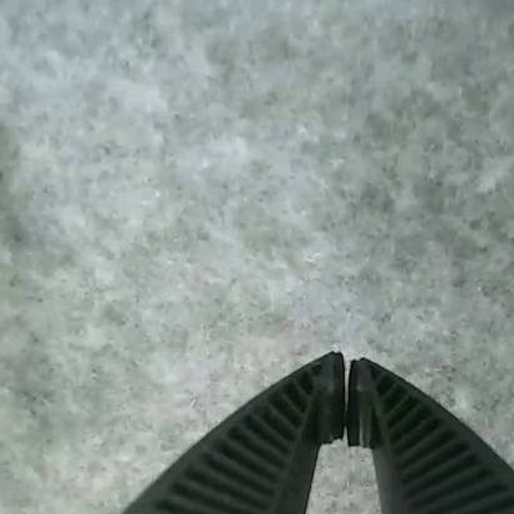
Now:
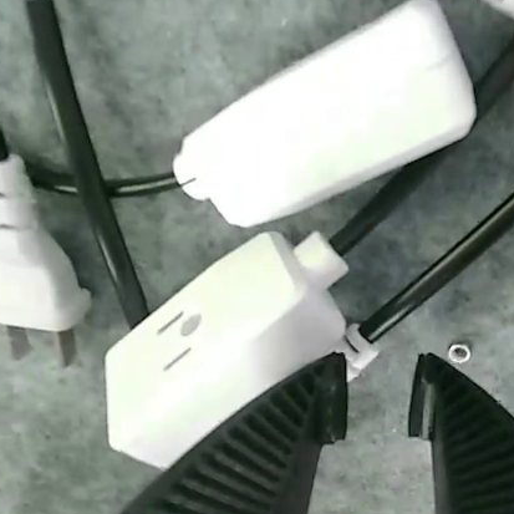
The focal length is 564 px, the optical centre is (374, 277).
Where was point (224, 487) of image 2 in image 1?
on the gripper
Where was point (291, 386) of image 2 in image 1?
on the gripper
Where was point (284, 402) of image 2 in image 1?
on the gripper
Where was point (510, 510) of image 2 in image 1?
on the gripper
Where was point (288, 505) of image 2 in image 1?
on the gripper
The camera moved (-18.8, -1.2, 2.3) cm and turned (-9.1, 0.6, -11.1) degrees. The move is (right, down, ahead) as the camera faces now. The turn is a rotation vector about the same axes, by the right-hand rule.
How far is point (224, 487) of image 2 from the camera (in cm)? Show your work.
Same point in image 1: it moves with the camera, so can't triangulate
Depth by eye ≈ 8.8 cm
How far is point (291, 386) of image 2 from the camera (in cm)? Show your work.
Same point in image 1: it moves with the camera, so can't triangulate
Depth by eye ≈ 11.6 cm
